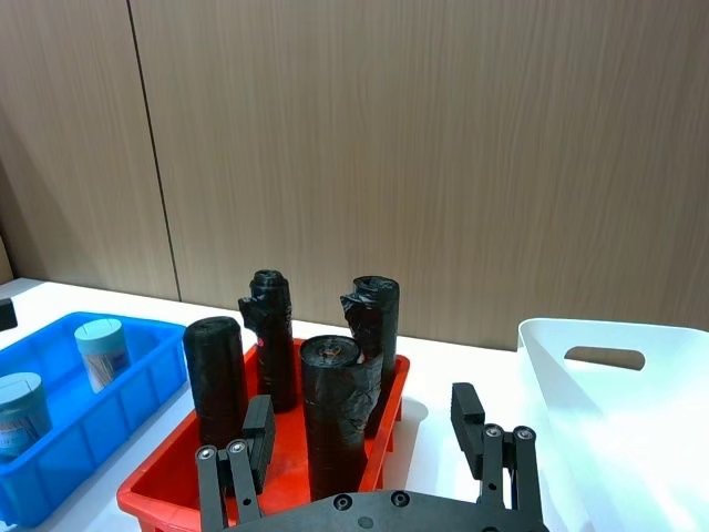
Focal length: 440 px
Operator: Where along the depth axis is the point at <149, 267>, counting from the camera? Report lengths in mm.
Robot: 759
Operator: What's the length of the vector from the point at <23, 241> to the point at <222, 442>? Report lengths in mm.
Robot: 729
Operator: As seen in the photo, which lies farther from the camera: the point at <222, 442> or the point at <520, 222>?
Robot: point at <520, 222>
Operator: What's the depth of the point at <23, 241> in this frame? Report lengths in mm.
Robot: 830
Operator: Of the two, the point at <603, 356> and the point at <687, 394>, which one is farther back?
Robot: point at <603, 356>
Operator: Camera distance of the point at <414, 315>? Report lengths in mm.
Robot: 632
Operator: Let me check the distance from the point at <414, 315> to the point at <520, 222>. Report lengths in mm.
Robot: 195
